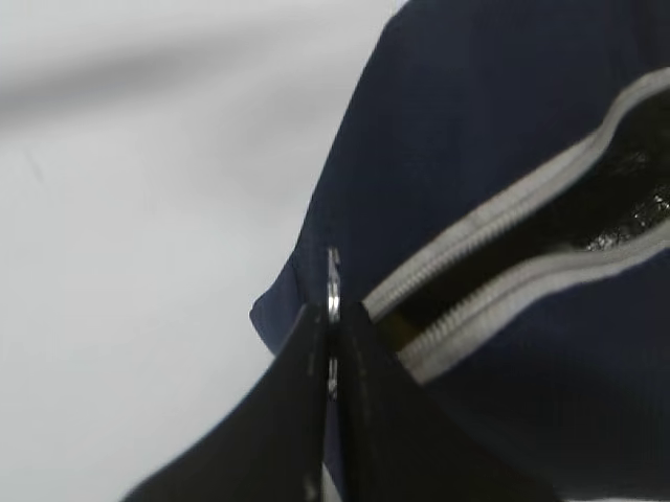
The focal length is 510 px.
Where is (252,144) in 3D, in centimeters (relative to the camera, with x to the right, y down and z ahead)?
(-6.8, -7.0, 41.1)

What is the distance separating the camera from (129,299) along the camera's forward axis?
0.310 m

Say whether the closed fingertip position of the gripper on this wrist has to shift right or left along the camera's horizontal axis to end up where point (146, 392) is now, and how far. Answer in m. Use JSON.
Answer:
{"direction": "left", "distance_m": 0.101}

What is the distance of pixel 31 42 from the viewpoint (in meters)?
0.461

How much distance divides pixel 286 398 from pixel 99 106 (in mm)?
405

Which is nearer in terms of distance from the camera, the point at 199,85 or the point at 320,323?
the point at 320,323

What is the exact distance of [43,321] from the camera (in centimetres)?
29.4

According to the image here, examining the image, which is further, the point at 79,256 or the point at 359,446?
the point at 79,256

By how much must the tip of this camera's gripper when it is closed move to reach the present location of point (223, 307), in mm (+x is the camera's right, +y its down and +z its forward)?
(-68, 21, 193)

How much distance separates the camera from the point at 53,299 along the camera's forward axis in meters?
0.304

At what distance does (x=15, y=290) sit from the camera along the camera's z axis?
0.998 ft

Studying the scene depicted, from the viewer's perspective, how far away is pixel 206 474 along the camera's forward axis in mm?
60

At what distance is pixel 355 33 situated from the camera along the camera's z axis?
21.21 inches

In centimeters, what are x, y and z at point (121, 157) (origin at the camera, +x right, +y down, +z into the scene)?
(-16.0, -5.5, 38.4)

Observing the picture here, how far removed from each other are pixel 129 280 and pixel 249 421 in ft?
0.888

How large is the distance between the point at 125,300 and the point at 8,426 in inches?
3.32

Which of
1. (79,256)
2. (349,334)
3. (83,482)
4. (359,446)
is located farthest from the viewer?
(79,256)

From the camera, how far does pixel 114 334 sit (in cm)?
29.5

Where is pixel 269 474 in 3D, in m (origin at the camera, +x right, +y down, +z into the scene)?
(-0.008, 0.028, 0.060)

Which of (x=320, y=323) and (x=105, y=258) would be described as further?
(x=105, y=258)

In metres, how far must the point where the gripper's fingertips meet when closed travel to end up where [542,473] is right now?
0.069

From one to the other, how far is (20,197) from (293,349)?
1.081 feet

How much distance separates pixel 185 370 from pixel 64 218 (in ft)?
0.462

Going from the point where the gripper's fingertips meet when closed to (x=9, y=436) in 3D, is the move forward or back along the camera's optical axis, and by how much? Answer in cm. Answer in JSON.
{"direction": "forward", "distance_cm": 13.3}

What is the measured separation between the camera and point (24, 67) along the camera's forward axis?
17.22 inches

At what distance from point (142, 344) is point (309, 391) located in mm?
239

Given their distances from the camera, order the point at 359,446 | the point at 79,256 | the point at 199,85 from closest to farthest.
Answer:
the point at 359,446
the point at 79,256
the point at 199,85
